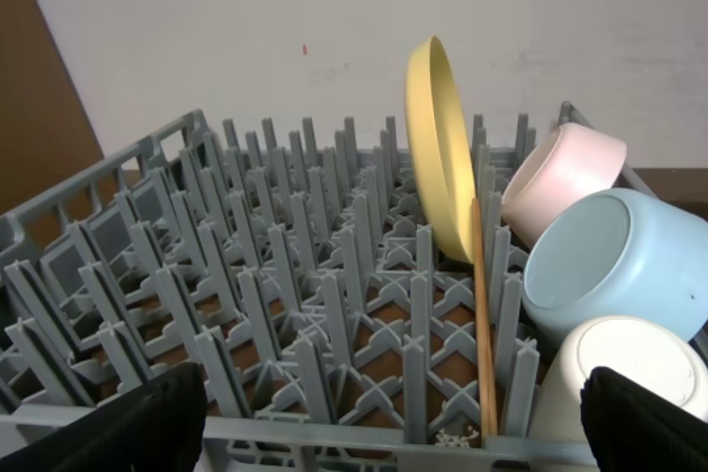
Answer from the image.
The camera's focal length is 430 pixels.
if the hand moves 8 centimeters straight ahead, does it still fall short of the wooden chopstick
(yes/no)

yes

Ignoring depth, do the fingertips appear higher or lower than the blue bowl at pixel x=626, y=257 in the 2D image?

lower

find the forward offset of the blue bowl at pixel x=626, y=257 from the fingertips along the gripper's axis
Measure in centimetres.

about 12 centimeters

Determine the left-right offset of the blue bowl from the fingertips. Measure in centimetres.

right: 12 centimeters

